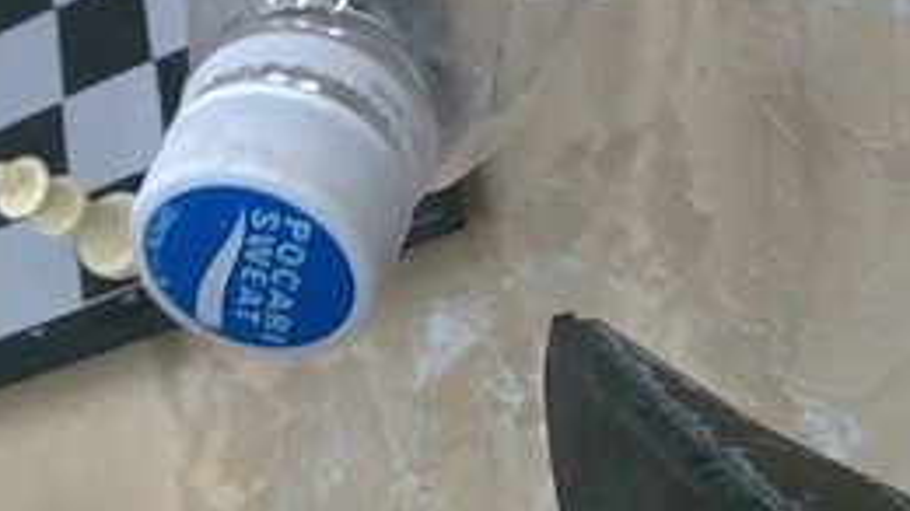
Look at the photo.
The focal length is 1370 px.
Pushing the bottle cap at pixel [288, 176] leftward: does that bring it nearer the image centre?
No.
If the gripper is at the image centre, which way, left or right, must it move in the image to reach the bottle cap at pixel [288, 176]?
Left.
